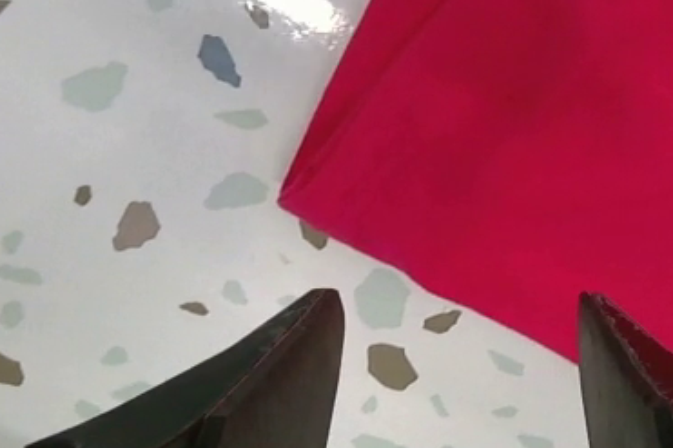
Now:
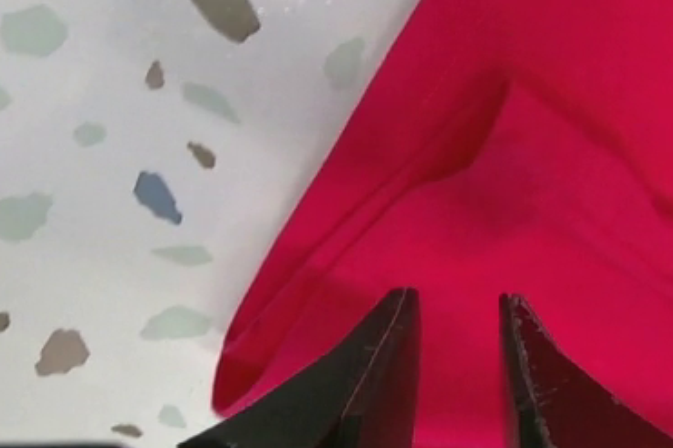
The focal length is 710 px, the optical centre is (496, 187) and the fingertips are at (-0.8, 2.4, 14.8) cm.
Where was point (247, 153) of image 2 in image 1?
[297, 11]
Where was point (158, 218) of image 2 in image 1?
[220, 82]
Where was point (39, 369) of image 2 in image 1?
[115, 243]
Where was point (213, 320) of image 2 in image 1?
[269, 184]
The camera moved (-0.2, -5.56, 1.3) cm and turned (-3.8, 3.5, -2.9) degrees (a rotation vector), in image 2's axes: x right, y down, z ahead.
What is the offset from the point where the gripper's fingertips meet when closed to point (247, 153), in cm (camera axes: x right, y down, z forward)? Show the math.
In image 1: (297, 11)
Lens distortion: small
Corrected for the turn = (297, 11) rotated by (3.8, -3.5, 2.9) degrees = (256, -55)
Parallax in y = -55 - 153 = -208 px
Pixels from centre = -55 - 187 = -242 px
Depth = (focal length · move down - pixels from centre · move ahead) / parallax = (710 · (-5.56) - (-242) · 1.3) / (-208) = (-3947.6 - (-314.6)) / (-208) = -3633 / (-208) = 17.5 cm
Right of the camera = (x - centre x) · depth / focal length = (247 - 496) · 17.5 / 710 = -6.1 cm
Down from the camera = (y - centre y) · depth / focal length = (153 - 187) · 17.5 / 710 = -0.8 cm
From the fingertips = (right, down, depth) - fingertips = (-6.1, -0.8, 17.5) - (-0.8, 2.4, 14.8) = (-5.3, -3.2, 2.7) cm
Between the fingers? no
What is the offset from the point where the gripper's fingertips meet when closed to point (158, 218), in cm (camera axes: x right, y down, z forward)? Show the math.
In image 1: (220, 82)
Lens distortion: small
Corrected for the turn = (220, 82) rotated by (3.8, -3.5, 2.9) degrees = (172, 14)
Parallax in y = 14 - 218 = -204 px
Pixels from centre = 14 - 187 = -173 px
Depth = (focal length · move down - pixels from centre · move ahead) / parallax = (710 · (-5.56) - (-173) · 1.3) / (-204) = (-3947.6 - (-224.9)) / (-204) = -3722.7 / (-204) = 18.2 cm
Right of the camera = (x - centre x) · depth / focal length = (158 - 496) · 18.2 / 710 = -8.7 cm
Down from the camera = (y - centre y) · depth / focal length = (218 - 187) · 18.2 / 710 = 0.8 cm
From the fingertips = (right, down, depth) - fingertips = (-8.7, 0.8, 18.2) - (-0.8, 2.4, 14.8) = (-7.9, -1.6, 3.4) cm
Between the fingers? no
